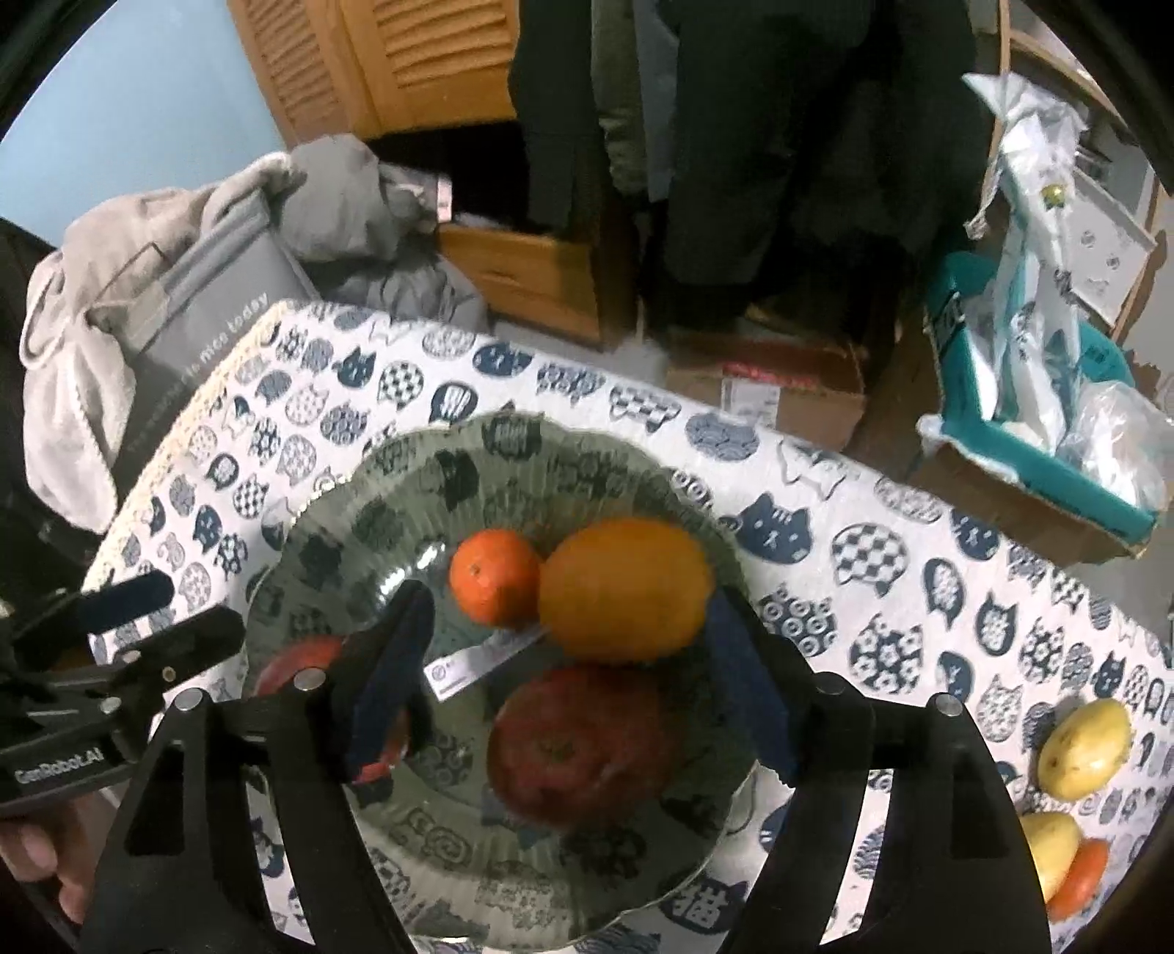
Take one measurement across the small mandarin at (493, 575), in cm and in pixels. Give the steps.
True size ≈ 4.4 cm
Edge pixels: (489, 626), (498, 529)
Apparent size = √((498 - 489)² + (626 - 529)²) = 97 px
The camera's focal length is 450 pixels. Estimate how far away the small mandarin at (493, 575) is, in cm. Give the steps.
Depth = focal length × true size / apparent size = 450 × 4.4 / 97 = 20.4 cm
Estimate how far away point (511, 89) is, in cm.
35.9
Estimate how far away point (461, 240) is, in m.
0.71
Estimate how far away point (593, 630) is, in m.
0.15
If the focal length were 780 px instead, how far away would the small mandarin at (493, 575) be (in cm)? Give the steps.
Depth = focal length × true size / apparent size = 780 × 4.4 / 97 = 35.4 cm
